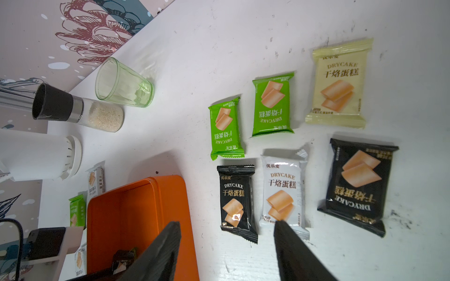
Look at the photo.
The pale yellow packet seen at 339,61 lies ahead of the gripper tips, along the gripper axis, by 12.9 cm.
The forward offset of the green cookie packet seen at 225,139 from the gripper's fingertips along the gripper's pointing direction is 13.8 cm.
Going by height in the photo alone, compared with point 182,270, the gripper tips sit higher.
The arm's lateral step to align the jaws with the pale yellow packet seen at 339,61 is 12.5 cm right.
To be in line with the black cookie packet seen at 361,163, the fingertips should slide 13.2 cm right.
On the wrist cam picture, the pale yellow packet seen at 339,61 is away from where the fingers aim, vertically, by 8.2 cm up.
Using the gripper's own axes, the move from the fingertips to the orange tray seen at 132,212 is 18.6 cm left, 17.4 cm down and 15.6 cm forward.
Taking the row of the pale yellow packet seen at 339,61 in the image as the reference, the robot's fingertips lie below it.
